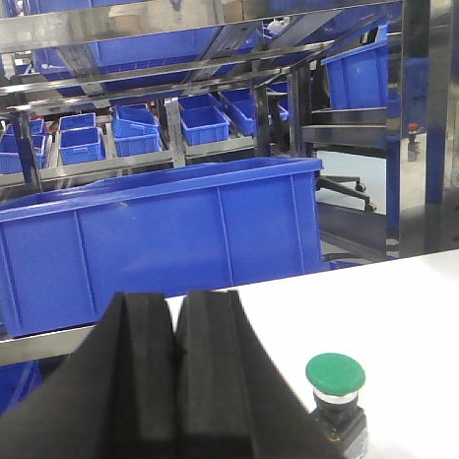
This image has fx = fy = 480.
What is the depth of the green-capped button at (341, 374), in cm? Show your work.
True size ~ 3.4 cm
Opposite edges: (306, 374), (364, 374)
Size in the image = 364 - 306 = 58 px
Distance = focal length * true size / size in the image = 480 * 3.4 / 58 = 28.1 cm
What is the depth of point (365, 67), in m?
1.142
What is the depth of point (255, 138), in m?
1.370
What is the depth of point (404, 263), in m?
0.594
